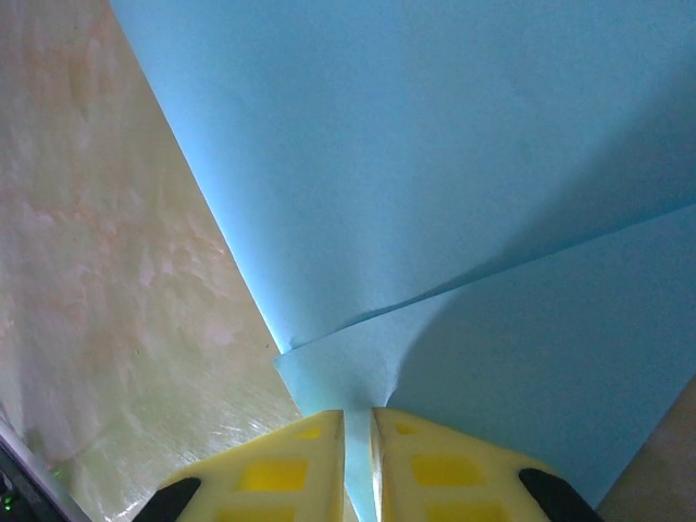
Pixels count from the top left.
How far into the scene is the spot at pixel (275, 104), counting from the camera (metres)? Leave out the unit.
0.090
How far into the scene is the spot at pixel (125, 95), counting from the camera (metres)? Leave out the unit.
0.125
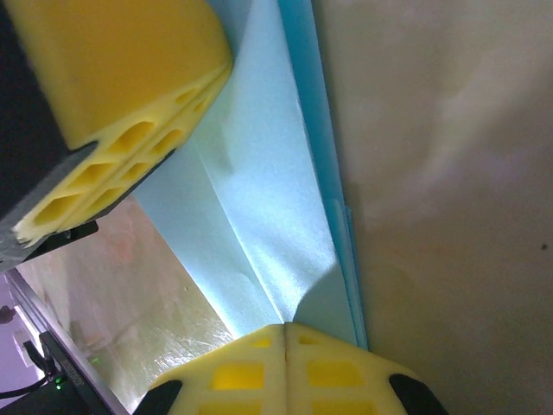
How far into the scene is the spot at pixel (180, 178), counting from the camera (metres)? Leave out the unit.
0.112
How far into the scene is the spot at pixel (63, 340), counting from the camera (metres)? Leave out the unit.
0.338
